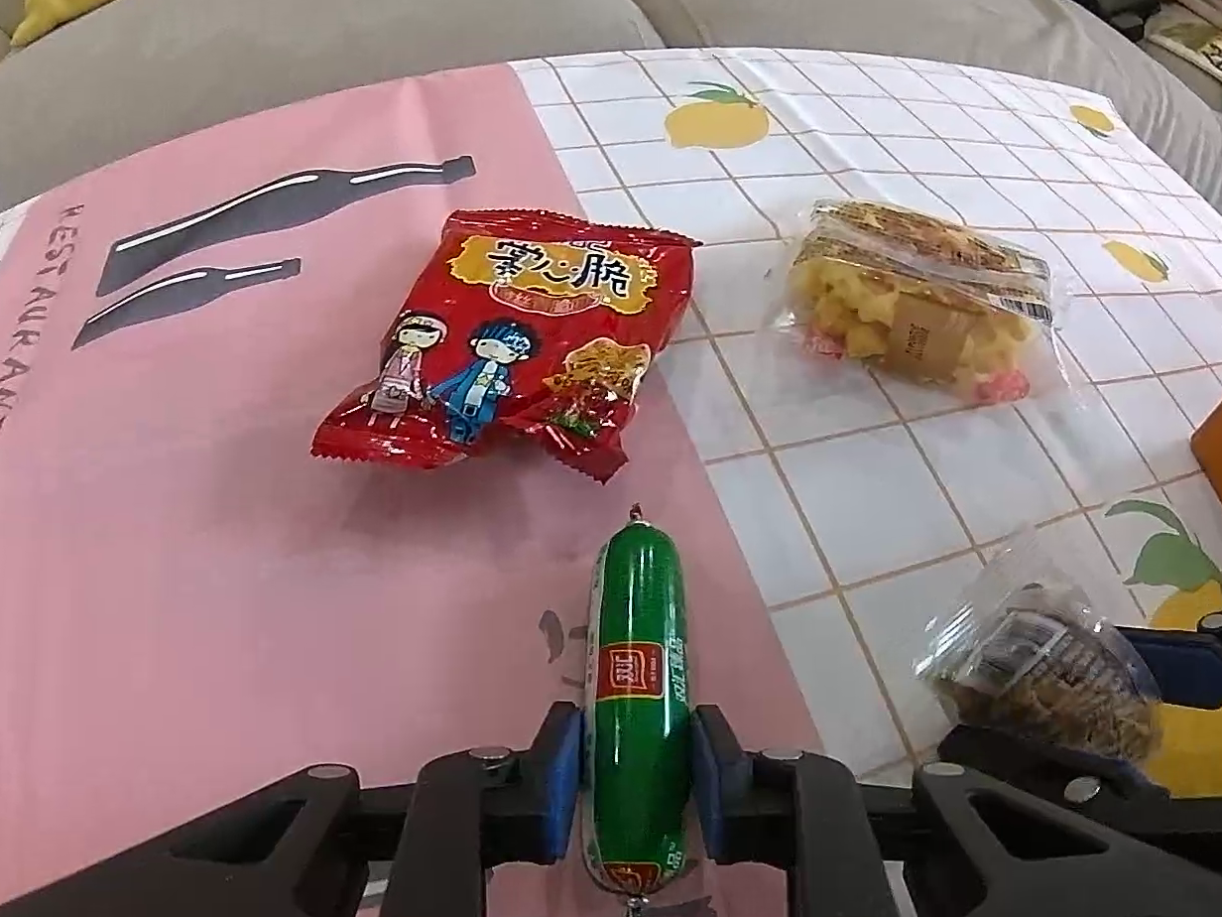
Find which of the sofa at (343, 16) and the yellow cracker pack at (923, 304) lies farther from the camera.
The sofa, it's more distant.

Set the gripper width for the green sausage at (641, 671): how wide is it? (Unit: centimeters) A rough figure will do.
That'd be about 2 centimeters.

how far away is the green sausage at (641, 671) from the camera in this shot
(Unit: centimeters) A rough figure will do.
The green sausage at (641, 671) sits about 14 centimeters away.

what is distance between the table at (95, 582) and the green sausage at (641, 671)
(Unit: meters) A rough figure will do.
Close to 0.16 meters.

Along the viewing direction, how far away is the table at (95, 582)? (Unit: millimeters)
172 millimeters.

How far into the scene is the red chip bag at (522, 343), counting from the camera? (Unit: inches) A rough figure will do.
Depth: 8 inches.

